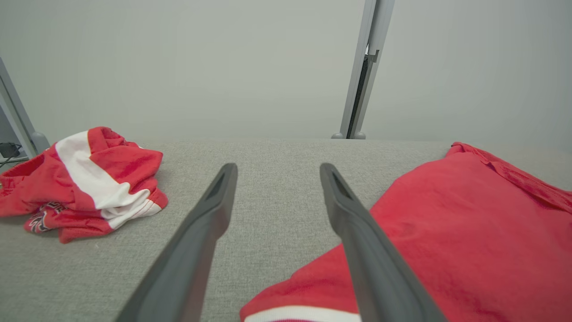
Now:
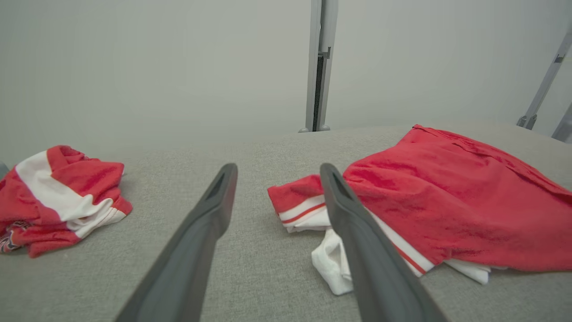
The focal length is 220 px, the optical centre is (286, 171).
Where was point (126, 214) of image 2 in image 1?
[161, 208]
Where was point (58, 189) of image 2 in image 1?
[95, 173]
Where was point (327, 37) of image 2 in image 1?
[377, 39]
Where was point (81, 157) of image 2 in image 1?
[121, 141]
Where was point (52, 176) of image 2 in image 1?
[91, 158]
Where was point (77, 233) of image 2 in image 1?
[111, 223]
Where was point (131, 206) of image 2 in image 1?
[166, 200]
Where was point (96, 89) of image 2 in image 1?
[138, 72]
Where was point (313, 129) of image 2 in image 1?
[348, 135]
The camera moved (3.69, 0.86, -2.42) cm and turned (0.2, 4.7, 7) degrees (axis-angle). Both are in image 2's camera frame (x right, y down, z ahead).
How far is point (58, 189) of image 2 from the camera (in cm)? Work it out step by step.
Match in image 1: (95, 173)
Lens distortion: too large to triangulate
Depth ≈ 23.5 cm
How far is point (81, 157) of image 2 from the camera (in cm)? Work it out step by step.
Match in image 1: (121, 141)
Lens distortion: too large to triangulate
Depth ≈ 28.3 cm
